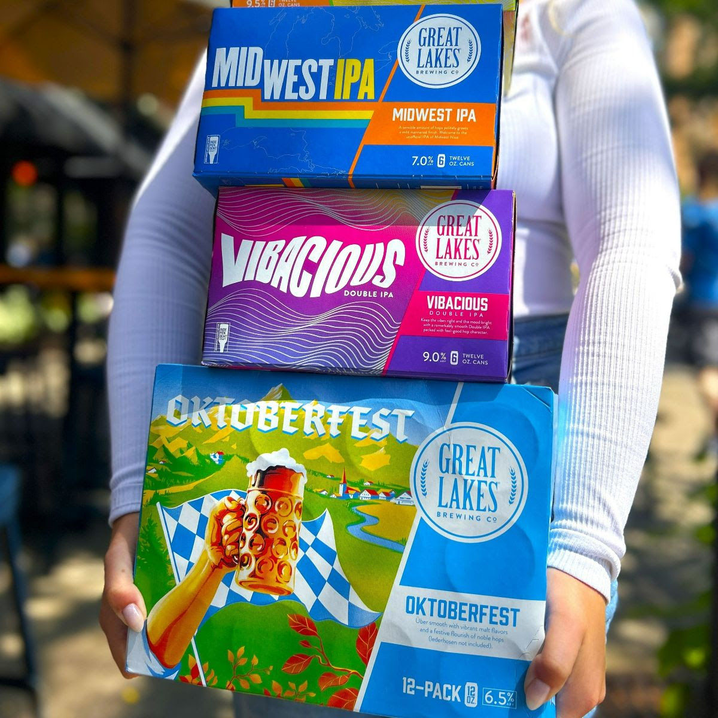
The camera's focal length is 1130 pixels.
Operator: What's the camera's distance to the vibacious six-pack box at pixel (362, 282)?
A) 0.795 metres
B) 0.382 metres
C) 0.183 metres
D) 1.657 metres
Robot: A
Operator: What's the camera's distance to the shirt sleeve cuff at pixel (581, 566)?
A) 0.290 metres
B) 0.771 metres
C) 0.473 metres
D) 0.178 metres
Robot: B
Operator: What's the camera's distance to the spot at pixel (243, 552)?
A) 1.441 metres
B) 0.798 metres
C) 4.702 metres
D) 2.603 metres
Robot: B
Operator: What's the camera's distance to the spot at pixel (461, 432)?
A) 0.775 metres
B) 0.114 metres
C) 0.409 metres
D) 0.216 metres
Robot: A
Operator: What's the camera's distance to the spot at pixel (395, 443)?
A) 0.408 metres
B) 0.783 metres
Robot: B
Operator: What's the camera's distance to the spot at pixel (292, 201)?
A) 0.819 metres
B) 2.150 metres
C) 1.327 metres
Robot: A
